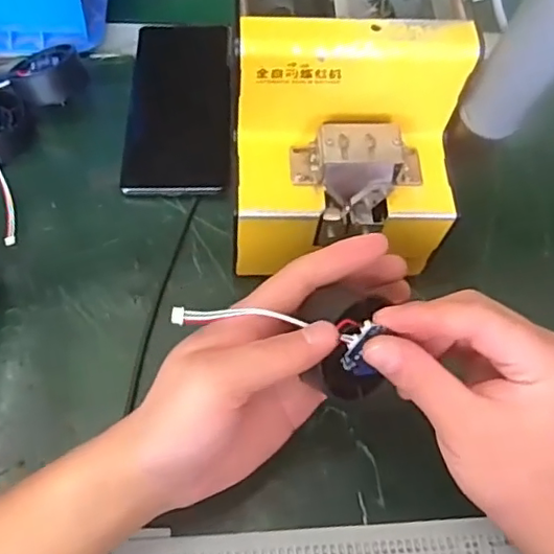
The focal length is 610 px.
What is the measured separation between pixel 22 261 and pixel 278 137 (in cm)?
18.8

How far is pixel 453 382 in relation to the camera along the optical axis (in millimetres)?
274

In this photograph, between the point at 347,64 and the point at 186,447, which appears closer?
the point at 186,447

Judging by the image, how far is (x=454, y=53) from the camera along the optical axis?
11.97 inches

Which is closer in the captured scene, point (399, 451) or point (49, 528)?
point (49, 528)

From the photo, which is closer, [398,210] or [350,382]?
[350,382]

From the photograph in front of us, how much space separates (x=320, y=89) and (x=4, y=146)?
242mm

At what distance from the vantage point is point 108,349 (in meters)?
0.363

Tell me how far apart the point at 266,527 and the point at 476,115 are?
0.250 m

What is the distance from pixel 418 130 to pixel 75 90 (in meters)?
0.258

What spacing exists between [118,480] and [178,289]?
0.497 feet

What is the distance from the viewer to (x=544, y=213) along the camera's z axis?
440mm

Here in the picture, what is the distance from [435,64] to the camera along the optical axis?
30.8cm

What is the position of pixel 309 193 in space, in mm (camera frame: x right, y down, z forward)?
(18, -46, 335)

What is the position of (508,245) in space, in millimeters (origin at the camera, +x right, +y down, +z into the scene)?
(164, -23, 437)

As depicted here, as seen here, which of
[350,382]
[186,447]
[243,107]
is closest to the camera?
[186,447]

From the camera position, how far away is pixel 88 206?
0.415m

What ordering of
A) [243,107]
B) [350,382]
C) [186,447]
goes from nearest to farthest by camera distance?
[186,447] → [350,382] → [243,107]

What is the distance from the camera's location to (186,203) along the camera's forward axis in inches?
16.51

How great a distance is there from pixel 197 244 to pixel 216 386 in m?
0.176

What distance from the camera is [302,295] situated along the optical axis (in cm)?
28.2

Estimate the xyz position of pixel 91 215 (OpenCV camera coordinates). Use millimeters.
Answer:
(-129, -43, 412)

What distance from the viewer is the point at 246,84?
314 millimetres
